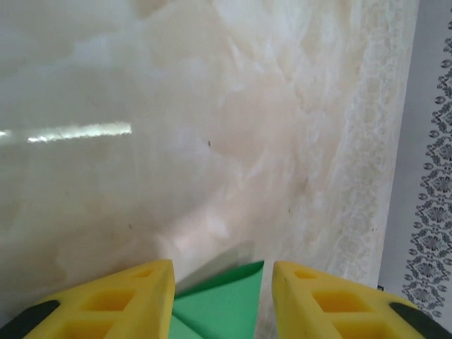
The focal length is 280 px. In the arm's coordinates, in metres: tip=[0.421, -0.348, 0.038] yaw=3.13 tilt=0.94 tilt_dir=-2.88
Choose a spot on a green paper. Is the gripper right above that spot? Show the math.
Green paper: at (209, 317)
Spot straight below the gripper: (183, 255)
Offset right in the picture ≈ 0.009 m
Offset up in the picture ≈ -0.032 m
Picture right, in the arm's axes = (cos(yaw), sin(yaw)) = (cos(3.13), sin(3.13)) = (-1.000, 0.012)
Picture up, in the arm's axes = (-sin(yaw), cos(yaw)) = (-0.012, -1.000)
Move = offset right · picture right + offset up · picture up = 0.009 · (-1.000, 0.012) + (-0.032) · (-0.012, -1.000) = (-0.009, 0.032) m
Goal = tip + move = (0.421, -0.348) + (-0.009, 0.032) = (0.412, -0.316) m
Distance to move = √((-0.009)² + 0.032²) = 0.033 m
Lined up (within 0.02 m)? 0.033 ≥ 0.02, so no
